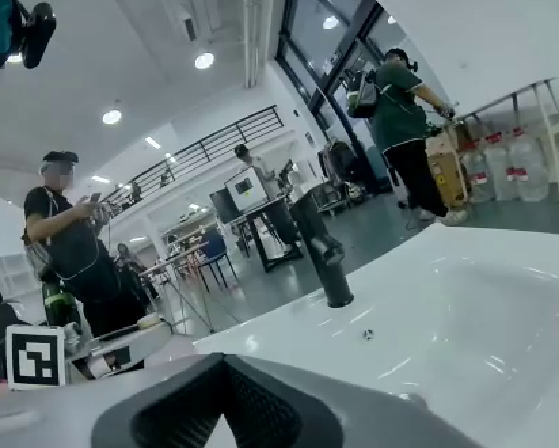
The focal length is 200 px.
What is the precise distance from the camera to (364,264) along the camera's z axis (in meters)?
1.56

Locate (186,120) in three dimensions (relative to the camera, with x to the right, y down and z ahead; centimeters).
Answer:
(-274.4, -339.0, 578.0)

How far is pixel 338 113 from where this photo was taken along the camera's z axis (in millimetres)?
4146

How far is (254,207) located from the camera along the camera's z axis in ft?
7.79

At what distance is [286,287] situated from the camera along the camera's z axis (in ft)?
5.66

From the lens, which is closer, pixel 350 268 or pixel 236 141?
pixel 350 268

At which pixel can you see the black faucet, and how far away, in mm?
(329, 272), 308 mm

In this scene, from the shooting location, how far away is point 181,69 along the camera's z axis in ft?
15.06

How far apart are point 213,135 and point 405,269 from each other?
6.48 metres

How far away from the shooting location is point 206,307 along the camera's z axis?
195.5 centimetres

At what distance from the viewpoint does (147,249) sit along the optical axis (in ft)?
17.85

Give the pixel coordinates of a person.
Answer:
(68, 254)

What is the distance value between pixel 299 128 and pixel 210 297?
496.8 cm

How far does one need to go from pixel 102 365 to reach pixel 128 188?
286.60 inches

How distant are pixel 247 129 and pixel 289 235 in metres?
4.37

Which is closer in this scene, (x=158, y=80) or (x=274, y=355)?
(x=274, y=355)

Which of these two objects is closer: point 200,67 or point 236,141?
point 200,67

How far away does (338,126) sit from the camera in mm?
4426

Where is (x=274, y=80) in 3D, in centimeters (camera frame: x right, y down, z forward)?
(4.4, -387.3, 517.3)
